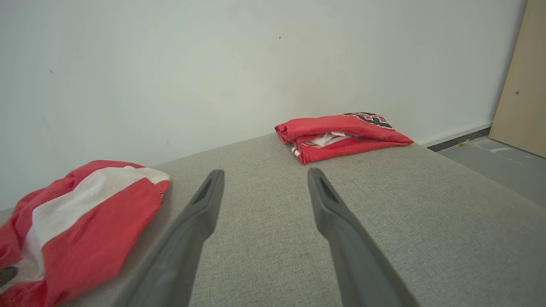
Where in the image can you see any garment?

<77, 226>

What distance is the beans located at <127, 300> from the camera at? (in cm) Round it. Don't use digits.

no beans in view

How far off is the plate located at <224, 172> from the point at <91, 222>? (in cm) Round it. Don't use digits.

no plate in this image

